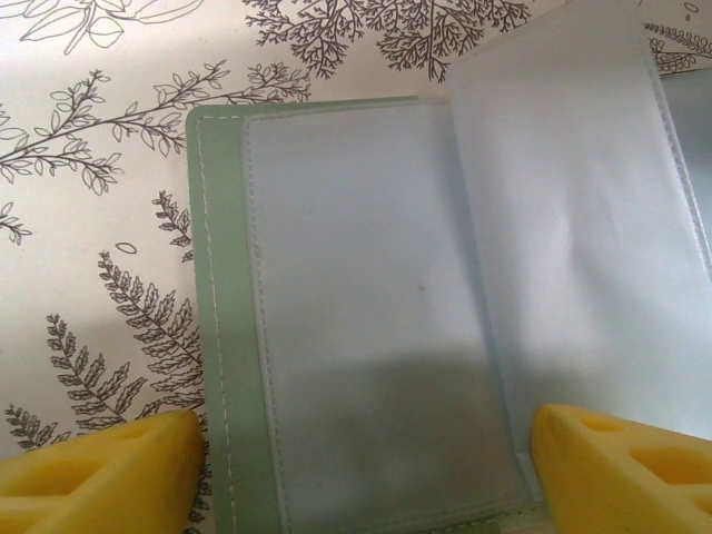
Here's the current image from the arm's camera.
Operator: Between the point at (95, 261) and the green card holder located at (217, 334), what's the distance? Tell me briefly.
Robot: Roughly 36 mm in a straight line.
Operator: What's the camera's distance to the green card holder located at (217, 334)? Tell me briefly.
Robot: Approximately 97 mm.
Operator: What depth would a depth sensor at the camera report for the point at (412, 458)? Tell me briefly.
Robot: About 93 mm.
